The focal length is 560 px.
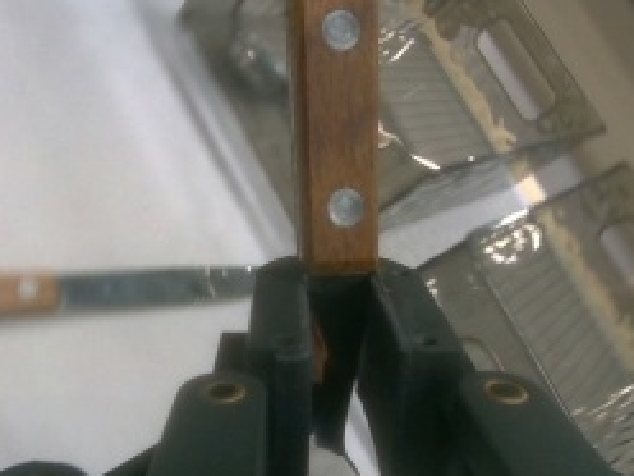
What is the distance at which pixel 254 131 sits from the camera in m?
0.273

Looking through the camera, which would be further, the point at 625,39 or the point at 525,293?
the point at 625,39

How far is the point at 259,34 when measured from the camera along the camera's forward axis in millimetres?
257

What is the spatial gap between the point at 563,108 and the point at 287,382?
0.412 metres

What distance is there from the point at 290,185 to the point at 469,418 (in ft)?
0.683

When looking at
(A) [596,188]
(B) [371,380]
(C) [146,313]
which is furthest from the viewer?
(A) [596,188]

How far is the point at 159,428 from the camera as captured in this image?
0.184 metres

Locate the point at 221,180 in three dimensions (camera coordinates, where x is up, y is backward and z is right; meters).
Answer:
(0.027, -0.257, -0.045)

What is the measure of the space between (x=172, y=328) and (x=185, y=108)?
11.3 cm

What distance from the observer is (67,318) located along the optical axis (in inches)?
7.15

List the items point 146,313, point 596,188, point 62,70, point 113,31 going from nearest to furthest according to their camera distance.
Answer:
point 146,313 < point 62,70 < point 113,31 < point 596,188

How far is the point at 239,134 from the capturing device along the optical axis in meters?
0.278

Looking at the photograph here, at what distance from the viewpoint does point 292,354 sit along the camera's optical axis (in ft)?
0.237

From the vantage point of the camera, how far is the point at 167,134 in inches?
9.82

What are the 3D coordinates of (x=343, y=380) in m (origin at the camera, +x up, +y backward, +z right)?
(-0.025, -0.096, 0.005)

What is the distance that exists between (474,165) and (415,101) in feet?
0.557

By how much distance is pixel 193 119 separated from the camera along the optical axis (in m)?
0.264

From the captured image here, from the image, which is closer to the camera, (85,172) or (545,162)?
(85,172)

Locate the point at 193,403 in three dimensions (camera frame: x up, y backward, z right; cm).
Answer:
(-2.0, -6.4, -1.5)

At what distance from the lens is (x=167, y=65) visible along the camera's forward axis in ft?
0.889

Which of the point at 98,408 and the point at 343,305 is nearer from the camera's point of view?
the point at 343,305

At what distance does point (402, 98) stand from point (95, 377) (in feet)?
0.978

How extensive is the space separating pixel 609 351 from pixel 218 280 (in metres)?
0.330
